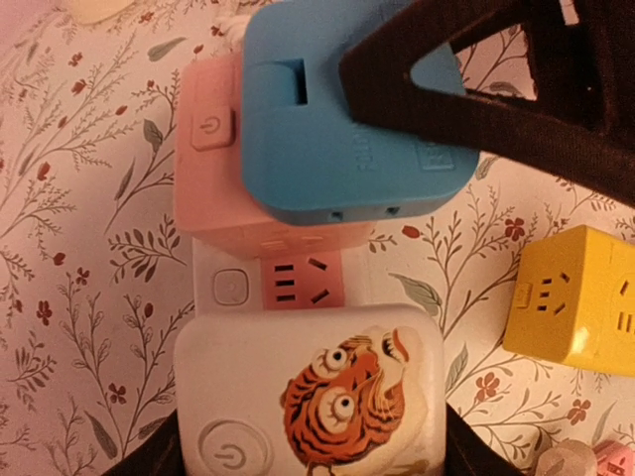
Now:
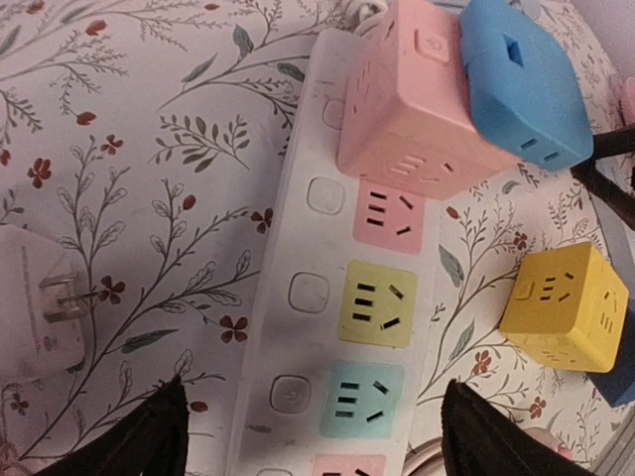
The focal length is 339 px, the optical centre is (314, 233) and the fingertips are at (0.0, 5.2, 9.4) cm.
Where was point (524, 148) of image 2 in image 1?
[340, 217]
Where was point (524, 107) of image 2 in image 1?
[291, 186]
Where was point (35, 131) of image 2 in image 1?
[30, 279]
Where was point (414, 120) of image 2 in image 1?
[211, 234]
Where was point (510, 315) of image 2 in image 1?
[512, 329]
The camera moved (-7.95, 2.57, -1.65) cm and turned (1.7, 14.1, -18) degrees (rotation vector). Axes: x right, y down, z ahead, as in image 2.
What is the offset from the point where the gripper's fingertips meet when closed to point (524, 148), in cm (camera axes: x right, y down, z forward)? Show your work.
In image 1: (340, 217)
Lens distortion: too large to triangulate
Depth by eye ≈ 9.2 cm
Right of the camera ≈ 6.8 cm
Down from the camera ≈ -2.7 cm
From the fingertips = (right, down, depth) − fingertips = (6.8, -2.7, 9.2) − (0.0, 5.2, 9.4) = (6.8, -7.9, -0.2) cm
Would closing now pinch that exact spot? no
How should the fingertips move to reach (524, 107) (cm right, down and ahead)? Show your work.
In image 1: (291, 186)
Lens distortion: too large to triangulate
Depth by eye ≈ 8.4 cm
Right of the camera ≈ 6.3 cm
Down from the camera ≈ -3.8 cm
From the fingertips = (right, down, depth) − fingertips = (6.3, -3.8, 8.4) − (0.0, 5.2, 9.4) = (6.3, -9.0, -1.0) cm
Would closing now pinch that exact spot? no
